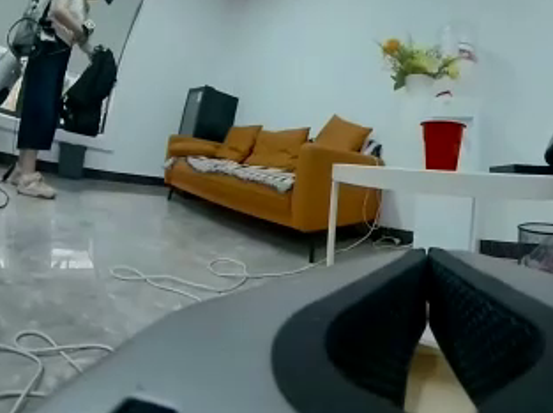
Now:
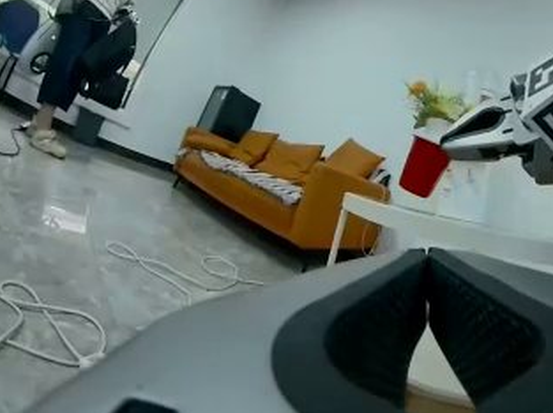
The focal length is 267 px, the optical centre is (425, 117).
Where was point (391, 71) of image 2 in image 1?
[362, 35]
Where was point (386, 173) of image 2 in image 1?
[376, 144]
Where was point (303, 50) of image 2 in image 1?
[270, 35]
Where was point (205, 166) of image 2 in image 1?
[195, 172]
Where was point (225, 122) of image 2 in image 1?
[206, 124]
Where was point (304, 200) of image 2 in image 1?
[298, 184]
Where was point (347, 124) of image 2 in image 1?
[328, 99]
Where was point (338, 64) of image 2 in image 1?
[309, 43]
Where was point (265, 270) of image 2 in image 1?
[273, 261]
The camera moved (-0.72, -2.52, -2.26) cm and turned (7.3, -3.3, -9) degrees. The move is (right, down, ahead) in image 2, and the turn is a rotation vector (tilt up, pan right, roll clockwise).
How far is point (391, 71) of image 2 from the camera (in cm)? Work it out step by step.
In image 1: (362, 35)
Lens distortion: small
Without the rotation = (362, 35) rotated by (-7.3, 3.3, 9) degrees = (390, 64)
Parallax in y = 64 - 71 = -7 px, too small to triangulate
Depth ≈ 214.5 cm
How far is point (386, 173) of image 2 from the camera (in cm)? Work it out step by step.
In image 1: (376, 144)
Lens distortion: small
Without the rotation = (376, 144) rotated by (-7.3, 3.3, 9) degrees = (385, 171)
Parallax in y = 171 - 173 = -2 px, too small to triangulate
Depth ≈ 178.0 cm
